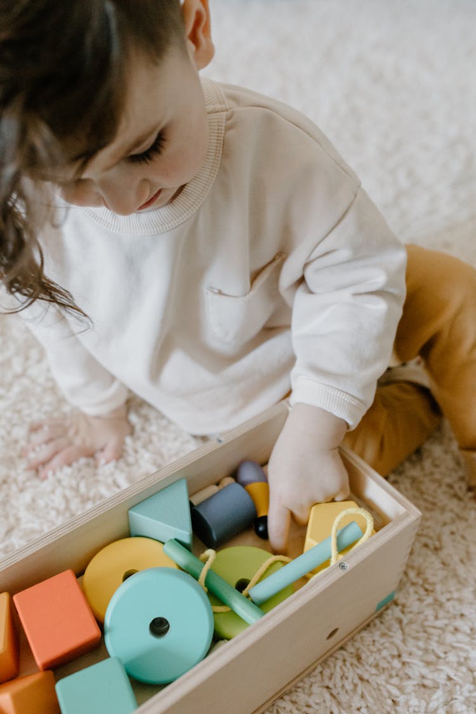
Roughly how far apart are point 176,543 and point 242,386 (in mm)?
233

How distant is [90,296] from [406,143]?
786 mm

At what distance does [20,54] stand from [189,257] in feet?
1.00

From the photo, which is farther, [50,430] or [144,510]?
[50,430]

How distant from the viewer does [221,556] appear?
0.64 meters

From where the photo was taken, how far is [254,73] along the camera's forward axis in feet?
4.74

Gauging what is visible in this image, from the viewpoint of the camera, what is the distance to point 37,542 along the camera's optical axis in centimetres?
58

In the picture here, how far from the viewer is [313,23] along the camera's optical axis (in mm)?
1596

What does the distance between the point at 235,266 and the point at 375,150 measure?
27.1 inches

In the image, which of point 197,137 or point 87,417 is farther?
point 87,417

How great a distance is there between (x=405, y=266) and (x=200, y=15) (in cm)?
30

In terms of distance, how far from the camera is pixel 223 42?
1.54 meters

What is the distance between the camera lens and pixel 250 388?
797mm

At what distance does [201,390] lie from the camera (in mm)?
792

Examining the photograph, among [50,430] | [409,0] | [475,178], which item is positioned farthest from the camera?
[409,0]

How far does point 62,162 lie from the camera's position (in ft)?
1.34

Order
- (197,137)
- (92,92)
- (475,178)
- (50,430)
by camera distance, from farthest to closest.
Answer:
1. (475,178)
2. (50,430)
3. (197,137)
4. (92,92)

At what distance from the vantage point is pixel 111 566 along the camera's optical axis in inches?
24.1

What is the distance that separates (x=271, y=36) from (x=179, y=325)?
1106mm

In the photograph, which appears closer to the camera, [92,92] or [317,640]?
[92,92]

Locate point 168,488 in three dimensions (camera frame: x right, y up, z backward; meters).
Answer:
(-0.07, -0.13, -0.64)

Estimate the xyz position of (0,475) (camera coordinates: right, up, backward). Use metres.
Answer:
(-0.29, -0.15, -0.84)

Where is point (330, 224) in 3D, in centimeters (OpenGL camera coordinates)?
(9, 12, -63)
